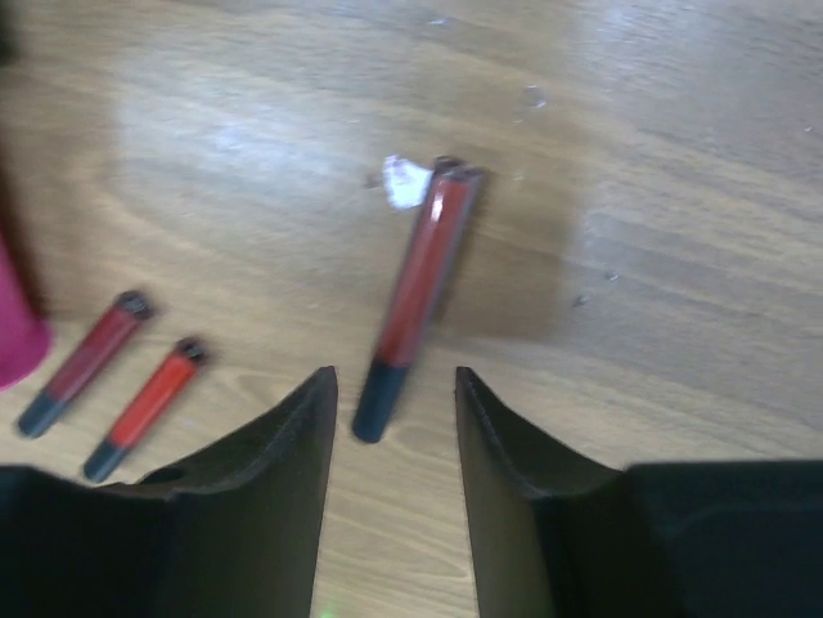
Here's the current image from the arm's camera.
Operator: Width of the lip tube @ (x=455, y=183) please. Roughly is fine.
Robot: 13mm.
